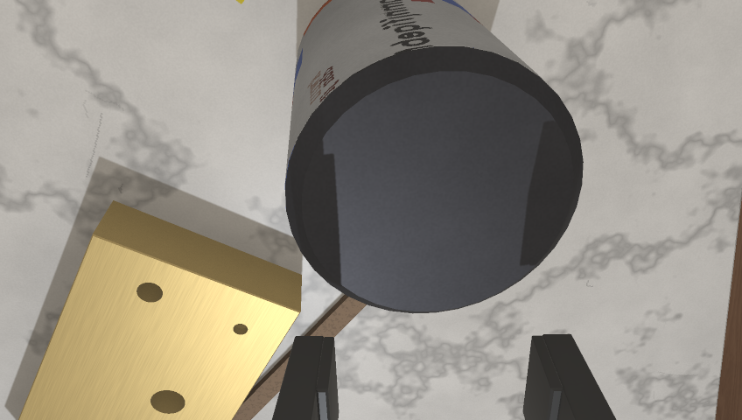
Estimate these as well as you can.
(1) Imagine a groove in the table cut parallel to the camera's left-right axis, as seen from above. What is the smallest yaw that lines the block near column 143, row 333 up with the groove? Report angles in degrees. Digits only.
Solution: 60
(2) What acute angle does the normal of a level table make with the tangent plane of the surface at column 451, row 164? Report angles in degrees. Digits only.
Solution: 90
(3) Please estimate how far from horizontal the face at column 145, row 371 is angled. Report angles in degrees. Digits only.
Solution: 0
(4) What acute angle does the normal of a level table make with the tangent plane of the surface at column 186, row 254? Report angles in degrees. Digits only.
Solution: 0
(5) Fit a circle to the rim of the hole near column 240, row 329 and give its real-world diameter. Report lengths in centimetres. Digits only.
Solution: 0.7
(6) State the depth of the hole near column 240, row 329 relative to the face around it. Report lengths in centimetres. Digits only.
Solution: 0.4
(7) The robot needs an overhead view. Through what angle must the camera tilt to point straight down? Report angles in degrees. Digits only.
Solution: 31
